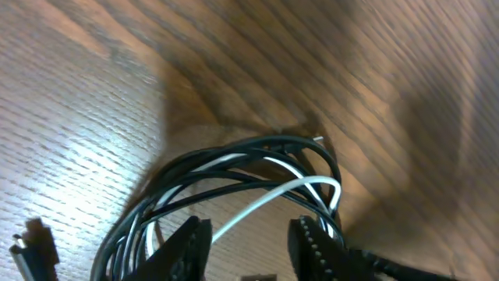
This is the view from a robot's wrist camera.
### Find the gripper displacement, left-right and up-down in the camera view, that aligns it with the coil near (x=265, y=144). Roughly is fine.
Right 1 cm / up 1 cm.

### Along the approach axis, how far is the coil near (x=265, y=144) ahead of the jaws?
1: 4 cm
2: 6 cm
2: 6 cm

